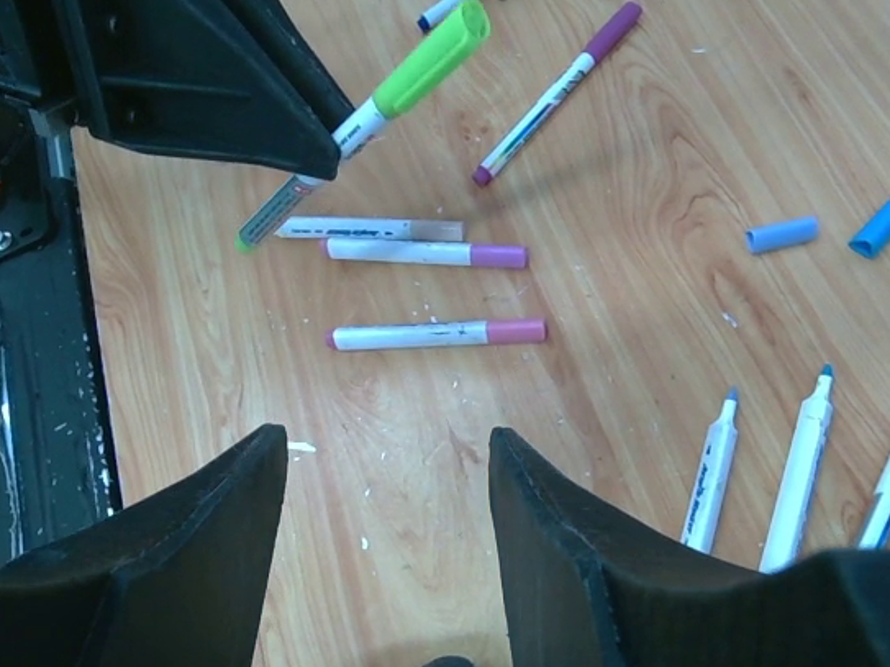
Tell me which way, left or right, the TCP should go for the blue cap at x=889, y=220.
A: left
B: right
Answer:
B
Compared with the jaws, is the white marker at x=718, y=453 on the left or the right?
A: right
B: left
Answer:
A
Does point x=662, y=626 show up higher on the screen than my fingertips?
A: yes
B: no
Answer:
B
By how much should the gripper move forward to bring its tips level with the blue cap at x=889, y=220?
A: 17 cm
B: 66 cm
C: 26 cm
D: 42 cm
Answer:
A
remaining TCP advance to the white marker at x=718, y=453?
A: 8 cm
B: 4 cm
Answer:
A
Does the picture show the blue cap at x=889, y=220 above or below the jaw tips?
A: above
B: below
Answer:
A
